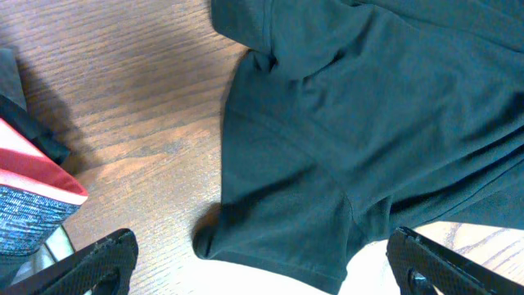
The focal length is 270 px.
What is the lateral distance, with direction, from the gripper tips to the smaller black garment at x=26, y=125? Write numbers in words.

Sixteen centimetres left.

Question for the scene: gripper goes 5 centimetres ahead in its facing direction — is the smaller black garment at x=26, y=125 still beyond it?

Yes.

